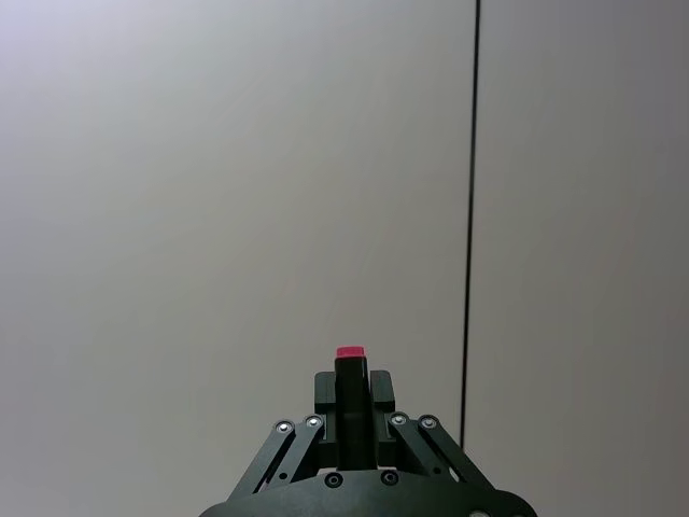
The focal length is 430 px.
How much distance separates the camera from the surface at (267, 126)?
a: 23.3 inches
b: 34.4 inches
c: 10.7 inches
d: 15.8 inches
d
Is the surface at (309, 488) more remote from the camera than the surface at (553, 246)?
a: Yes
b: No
b
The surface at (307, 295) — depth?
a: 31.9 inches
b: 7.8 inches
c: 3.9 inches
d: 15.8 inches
d
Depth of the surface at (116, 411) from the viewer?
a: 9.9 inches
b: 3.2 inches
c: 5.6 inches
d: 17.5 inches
d
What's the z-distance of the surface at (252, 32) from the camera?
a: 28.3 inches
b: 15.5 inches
b
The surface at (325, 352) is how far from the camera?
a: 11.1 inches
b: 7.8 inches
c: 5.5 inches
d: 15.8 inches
d
